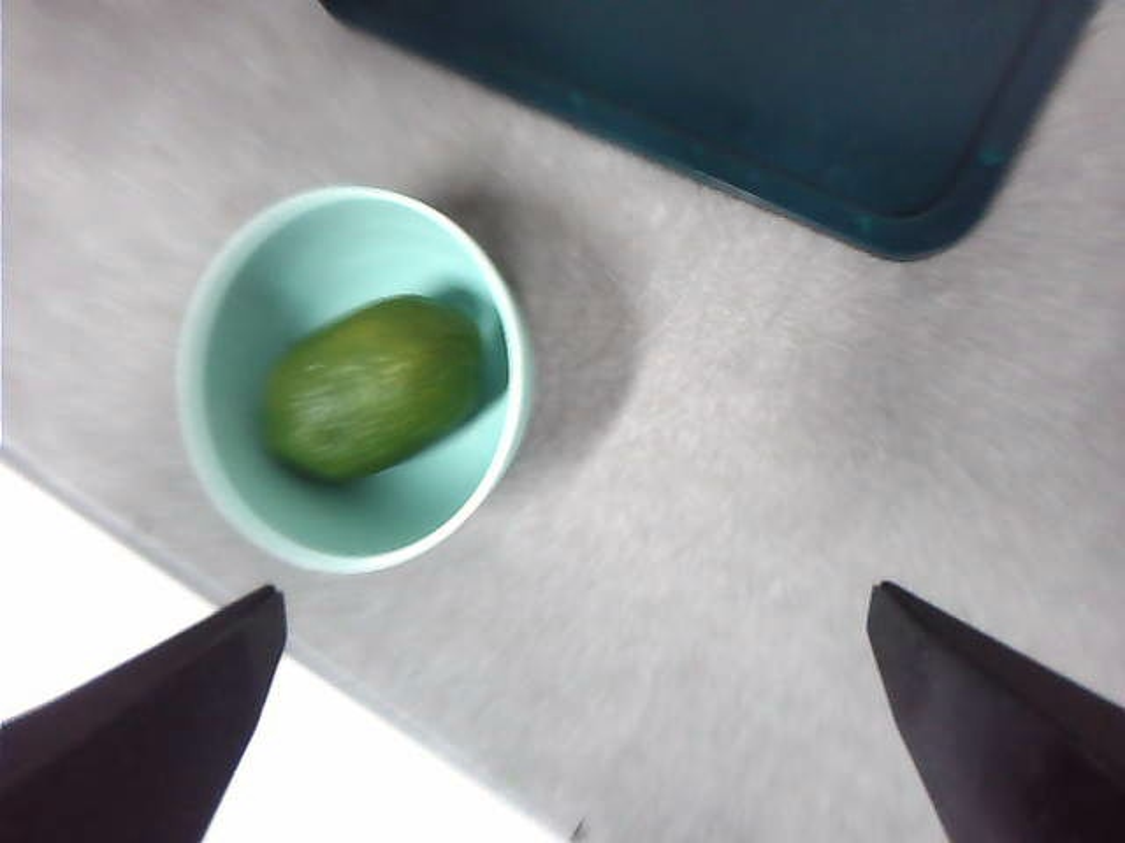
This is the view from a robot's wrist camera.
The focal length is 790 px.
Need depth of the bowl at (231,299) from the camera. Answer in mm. 269 mm
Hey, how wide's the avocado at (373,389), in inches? 2.0 in
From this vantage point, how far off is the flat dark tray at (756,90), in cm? 26.9 cm
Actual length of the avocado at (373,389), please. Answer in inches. 3.3 in
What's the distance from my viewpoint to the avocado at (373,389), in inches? 10.1 in
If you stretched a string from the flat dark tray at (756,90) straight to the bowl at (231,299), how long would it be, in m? 0.191 m
